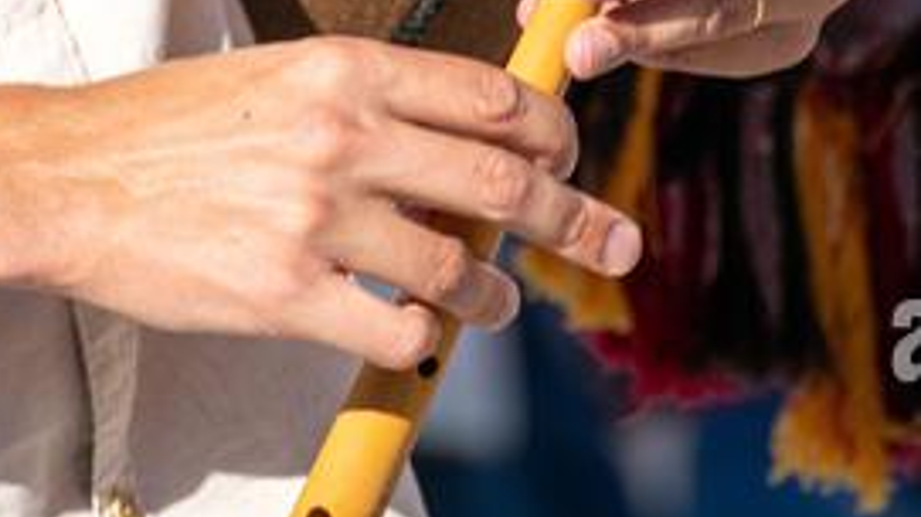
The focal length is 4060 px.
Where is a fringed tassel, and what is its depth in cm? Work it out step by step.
Pixel: (844, 318)
Edge pixels: (817, 83), (864, 511)
Size in the image = √((864 - 817)² + (511 - 83)²) = 431 px
Real size ≈ 14.1 cm
Distance = focal length · real size / size in the image = 4060 · 14.1 / 431 = 132.8 cm
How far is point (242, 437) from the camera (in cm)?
103.1
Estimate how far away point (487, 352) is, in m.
1.375
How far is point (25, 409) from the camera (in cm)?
99.2
